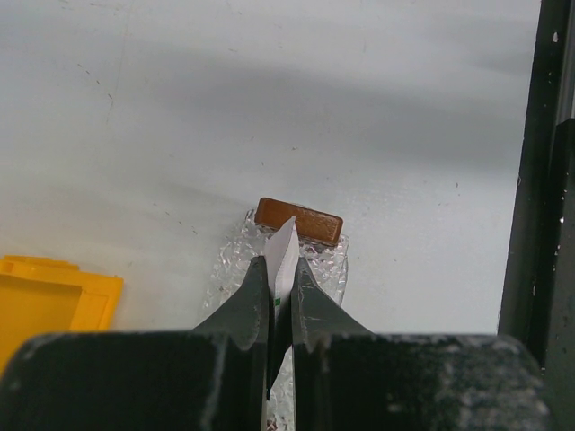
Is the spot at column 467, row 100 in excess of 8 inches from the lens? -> yes
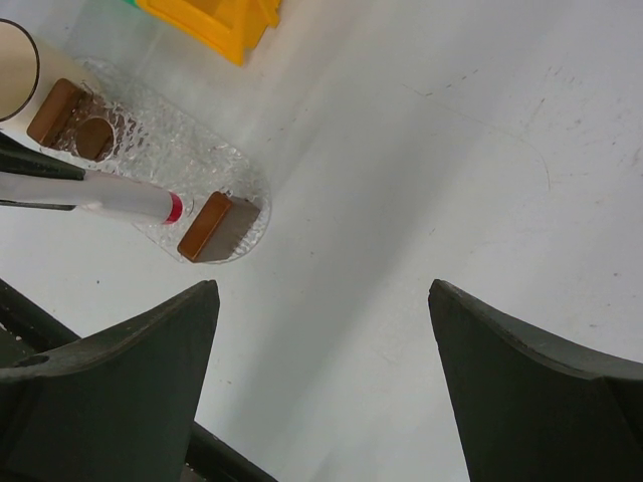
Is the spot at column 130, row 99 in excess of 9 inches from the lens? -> yes
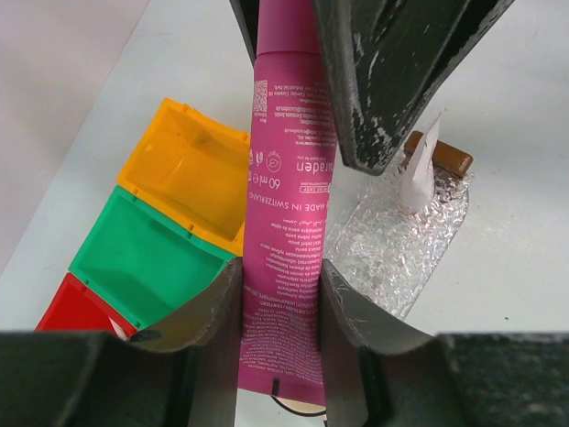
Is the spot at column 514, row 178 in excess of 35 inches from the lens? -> no
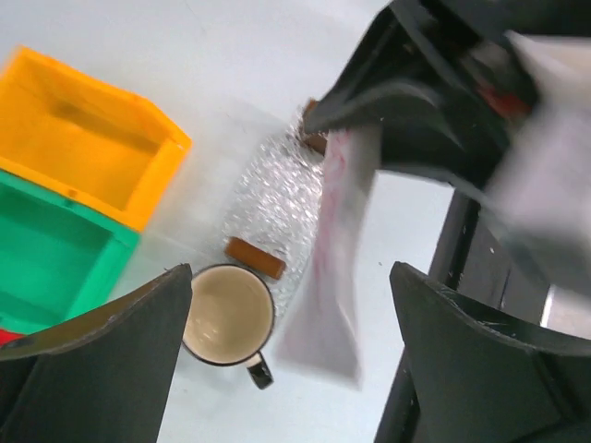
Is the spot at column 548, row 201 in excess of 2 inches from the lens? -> yes
